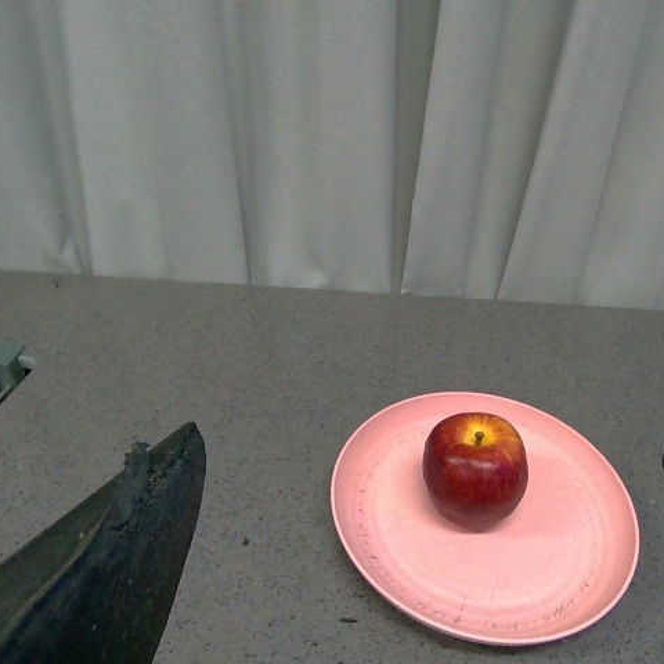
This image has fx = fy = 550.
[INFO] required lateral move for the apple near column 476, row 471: Right.
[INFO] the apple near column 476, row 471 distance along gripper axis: 20.2 cm.
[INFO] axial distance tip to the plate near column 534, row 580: 16.9 cm.
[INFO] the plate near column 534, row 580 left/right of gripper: Right.
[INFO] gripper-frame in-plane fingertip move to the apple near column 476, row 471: 5.7 cm to the right and 19.8 cm down.
